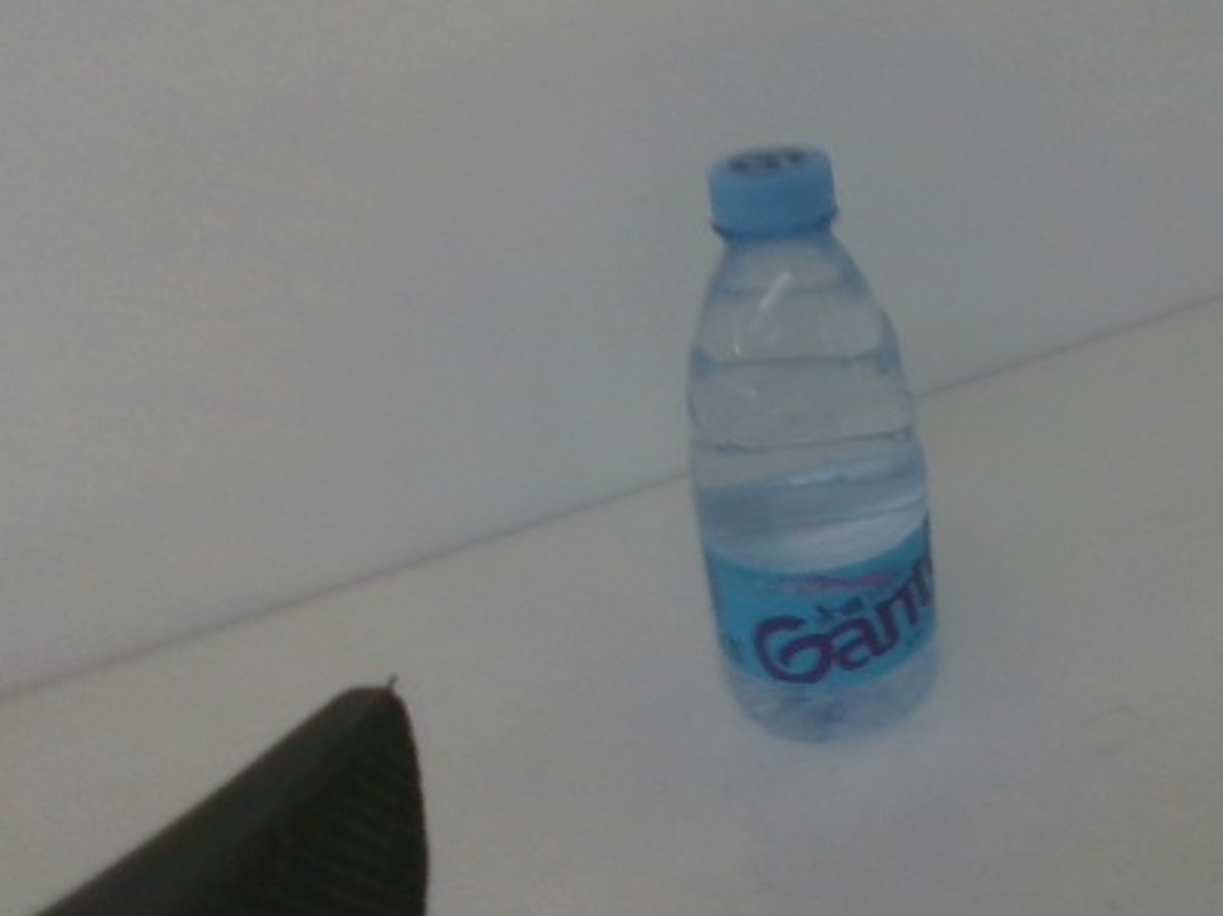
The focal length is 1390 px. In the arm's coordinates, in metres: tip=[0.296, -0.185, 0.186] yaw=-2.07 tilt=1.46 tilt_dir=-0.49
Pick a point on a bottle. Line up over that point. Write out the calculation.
Bottle: at (810, 470)
Going straight down, the gripper lands: below the image
Offset right in the image ≈ -0.007 m
Offset up in the image ≈ 0.224 m
Image right, in the arm's axes = (cos(yaw), sin(yaw)) = (cos(-2.07), sin(-2.07)) = (-0.479, -0.878)
Image up, in the arm's axes = (-sin(yaw), cos(yaw)) = (0.878, -0.479)
Move = offset right × image right + offset up × image up = -0.007 × (-0.479, -0.878) + 0.224 × (0.878, -0.479) = (0.200, -0.101) m
New position = tip + move = (0.296, -0.185) + (0.200, -0.101) = (0.496, -0.286) m
Length of the move = √(0.200² + (-0.101)²) = 0.224 m
Lined up before the move (within 0.02 m)? 0.224 ≥ 0.02, so no
